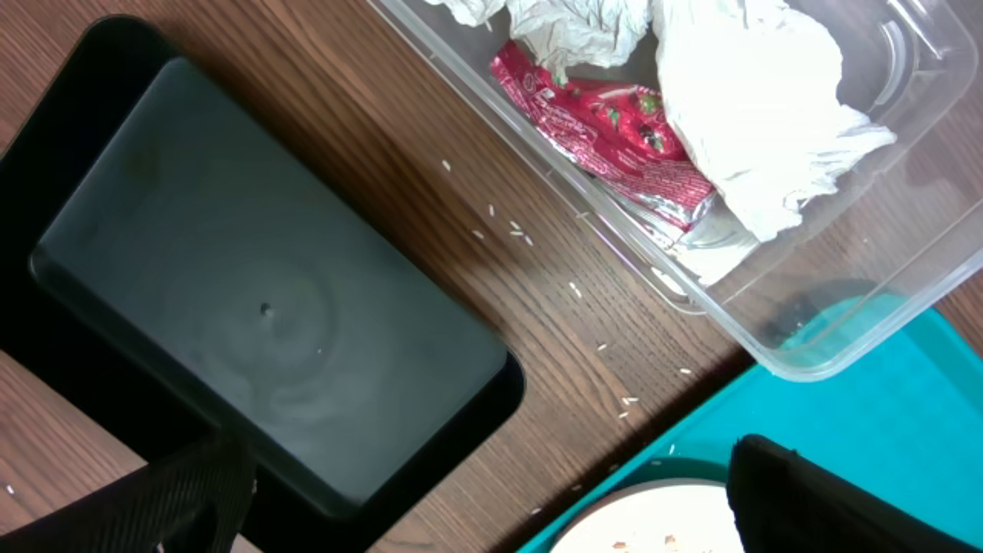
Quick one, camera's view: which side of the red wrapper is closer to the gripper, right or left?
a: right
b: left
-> b
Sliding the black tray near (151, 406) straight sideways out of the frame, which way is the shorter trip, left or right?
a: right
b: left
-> b
